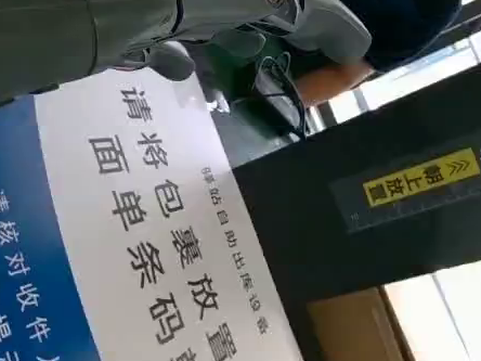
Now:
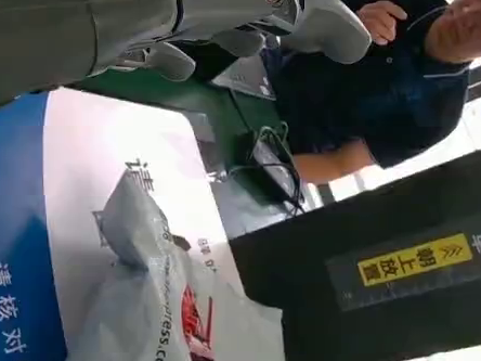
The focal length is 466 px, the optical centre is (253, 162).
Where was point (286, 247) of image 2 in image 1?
[290, 173]
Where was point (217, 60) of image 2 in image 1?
out of view
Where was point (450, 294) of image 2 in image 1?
[457, 210]
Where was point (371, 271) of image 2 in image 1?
[376, 191]
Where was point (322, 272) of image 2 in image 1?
[327, 196]
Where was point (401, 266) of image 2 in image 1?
[407, 184]
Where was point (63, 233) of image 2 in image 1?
[60, 164]
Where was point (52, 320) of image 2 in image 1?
[55, 245]
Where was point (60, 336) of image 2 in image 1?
[64, 261]
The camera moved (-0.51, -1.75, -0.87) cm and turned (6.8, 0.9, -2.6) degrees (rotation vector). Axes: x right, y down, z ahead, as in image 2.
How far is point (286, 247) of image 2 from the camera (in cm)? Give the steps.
In image 1: (290, 173)
Lens distortion: small
With the camera's turn undone = (290, 173) rotated by (-6.8, -0.9, 2.6) degrees = (281, 230)
Shift in y = 230 - 247 = -17 px
Pixels from centre = 230 - 162 = 68 px
Depth = (focal length * move down - pixels from centre * move ahead) / shift = (466 * (-1.75) - 68 * (-0.87)) / (-17) = (-815.5 - (-59.16)) / (-17) = -756.34 / (-17) = 44.5 cm
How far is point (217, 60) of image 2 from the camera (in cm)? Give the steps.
In image 1: out of view, so can't triangulate
Depth ~ 62.1 cm
